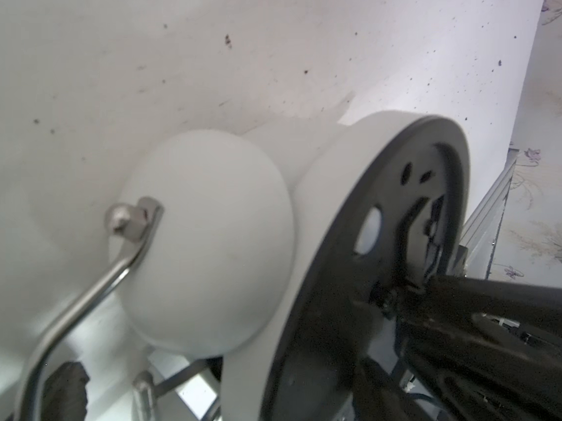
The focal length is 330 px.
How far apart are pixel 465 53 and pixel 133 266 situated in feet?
0.928

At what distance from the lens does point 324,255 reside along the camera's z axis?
0.250 feet

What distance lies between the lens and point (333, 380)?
0.331 feet

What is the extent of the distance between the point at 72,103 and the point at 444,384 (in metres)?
0.134

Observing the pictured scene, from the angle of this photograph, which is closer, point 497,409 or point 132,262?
point 132,262

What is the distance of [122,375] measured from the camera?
106 mm

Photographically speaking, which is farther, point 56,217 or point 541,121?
point 541,121

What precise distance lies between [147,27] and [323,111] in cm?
8.8

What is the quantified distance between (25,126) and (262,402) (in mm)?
79

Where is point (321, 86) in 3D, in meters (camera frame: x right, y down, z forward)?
(0.016, -0.049, 0.142)

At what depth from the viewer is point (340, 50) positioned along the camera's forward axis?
0.478ft

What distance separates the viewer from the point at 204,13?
89mm

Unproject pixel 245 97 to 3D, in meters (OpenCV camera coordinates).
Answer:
(-0.013, -0.036, 0.111)

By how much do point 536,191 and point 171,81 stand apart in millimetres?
653

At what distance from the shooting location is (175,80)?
0.289ft

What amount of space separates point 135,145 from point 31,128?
0.026m

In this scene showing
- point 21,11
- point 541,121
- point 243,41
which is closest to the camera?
point 21,11

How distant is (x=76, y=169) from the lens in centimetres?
7.5

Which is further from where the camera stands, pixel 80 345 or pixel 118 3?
pixel 80 345

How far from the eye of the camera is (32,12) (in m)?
0.058

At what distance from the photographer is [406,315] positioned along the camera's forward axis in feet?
0.402

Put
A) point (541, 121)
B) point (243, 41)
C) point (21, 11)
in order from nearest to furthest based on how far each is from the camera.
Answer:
1. point (21, 11)
2. point (243, 41)
3. point (541, 121)

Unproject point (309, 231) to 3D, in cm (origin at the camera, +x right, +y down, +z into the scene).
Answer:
(0.6, 0.4, 7.7)
